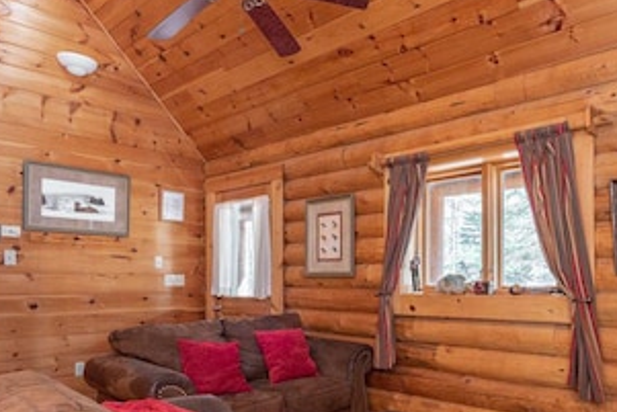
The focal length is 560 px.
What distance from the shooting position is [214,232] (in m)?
5.72

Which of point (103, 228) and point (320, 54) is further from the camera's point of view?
point (103, 228)

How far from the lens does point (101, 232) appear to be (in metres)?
5.07

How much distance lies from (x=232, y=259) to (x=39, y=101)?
2061mm

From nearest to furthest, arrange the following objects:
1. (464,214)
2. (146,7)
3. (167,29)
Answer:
(167,29) < (464,214) < (146,7)

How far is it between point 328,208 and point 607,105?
7.53 ft

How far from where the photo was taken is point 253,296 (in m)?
5.34

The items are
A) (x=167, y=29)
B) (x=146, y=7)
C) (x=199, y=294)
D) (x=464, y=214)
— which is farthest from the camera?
(x=199, y=294)

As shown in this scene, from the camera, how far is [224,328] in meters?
4.34

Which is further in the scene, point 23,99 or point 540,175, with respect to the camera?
point 23,99

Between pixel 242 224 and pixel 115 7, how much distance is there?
2.10 metres

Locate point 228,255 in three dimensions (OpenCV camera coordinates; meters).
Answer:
(-0.75, 0.52, 5.63)

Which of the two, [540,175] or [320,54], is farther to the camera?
[320,54]

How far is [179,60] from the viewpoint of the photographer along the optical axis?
505 centimetres

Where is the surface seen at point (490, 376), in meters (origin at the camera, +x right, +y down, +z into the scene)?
(1.22, 1.14, 3.54)

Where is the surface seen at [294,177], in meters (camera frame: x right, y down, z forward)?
(-0.10, -0.22, 5.15)

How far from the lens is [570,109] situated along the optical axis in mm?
3296

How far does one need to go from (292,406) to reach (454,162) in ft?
6.60

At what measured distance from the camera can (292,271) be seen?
5.07 m

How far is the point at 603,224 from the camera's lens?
3.12 meters

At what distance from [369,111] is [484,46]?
3.78ft

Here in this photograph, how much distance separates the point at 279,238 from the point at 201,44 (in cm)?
172

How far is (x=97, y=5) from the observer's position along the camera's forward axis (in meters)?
5.18
